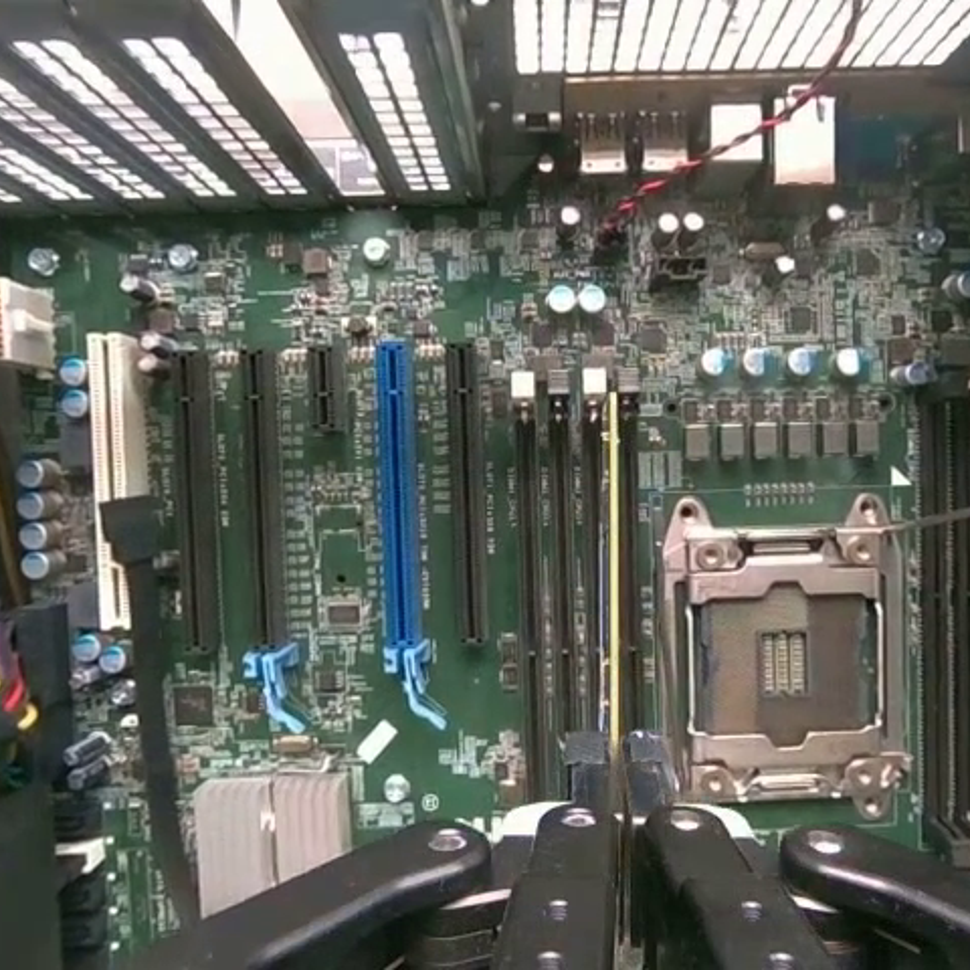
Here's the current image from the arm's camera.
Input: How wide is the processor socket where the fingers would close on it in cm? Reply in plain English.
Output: The span of the processor socket from edge to edge is 7.6 centimeters.
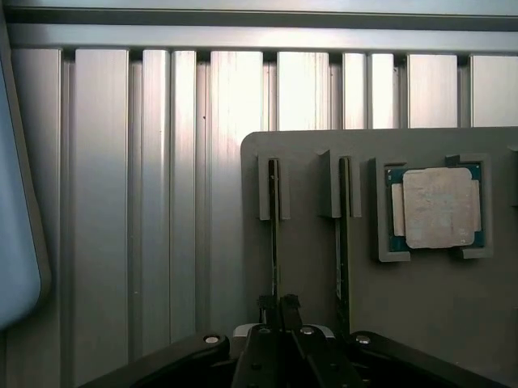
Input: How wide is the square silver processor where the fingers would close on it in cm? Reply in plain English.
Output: The span of the square silver processor from edge to edge is 4.1 centimeters.
